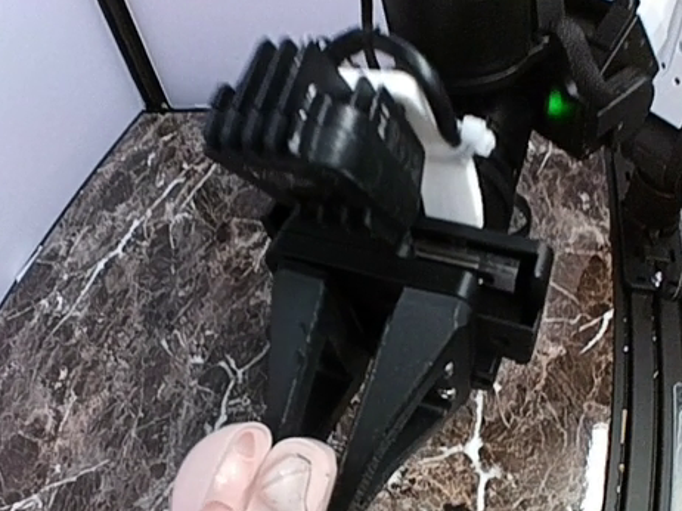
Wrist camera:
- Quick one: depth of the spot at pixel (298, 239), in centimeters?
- 16.4 cm.
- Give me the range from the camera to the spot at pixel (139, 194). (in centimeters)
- 64.7 cm.
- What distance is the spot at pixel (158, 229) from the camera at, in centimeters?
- It's about 59.6 cm away.
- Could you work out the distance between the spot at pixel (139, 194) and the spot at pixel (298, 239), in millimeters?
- Somewhere around 554 mm.
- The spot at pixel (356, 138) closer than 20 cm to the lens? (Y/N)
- Y
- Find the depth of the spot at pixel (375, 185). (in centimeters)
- Roughly 9.7 cm.
